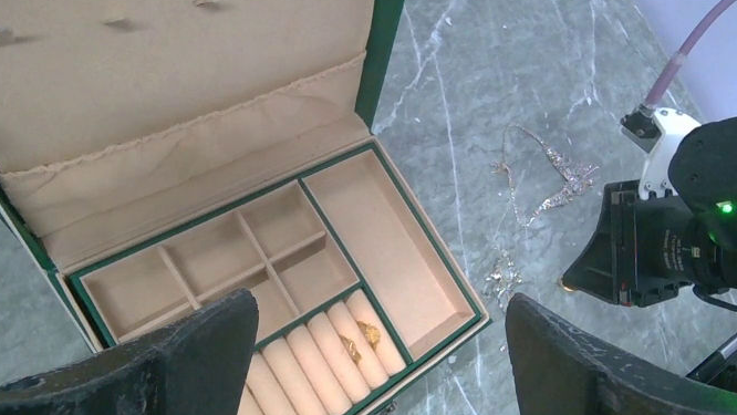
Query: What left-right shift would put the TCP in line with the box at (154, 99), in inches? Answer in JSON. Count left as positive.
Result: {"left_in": 4.7}
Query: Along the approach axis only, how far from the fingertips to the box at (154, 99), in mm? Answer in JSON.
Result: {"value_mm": 127}
